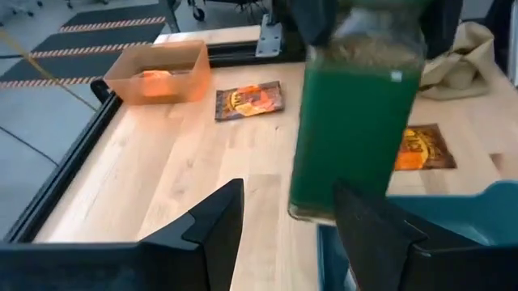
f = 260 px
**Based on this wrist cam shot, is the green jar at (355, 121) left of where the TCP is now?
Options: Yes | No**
No

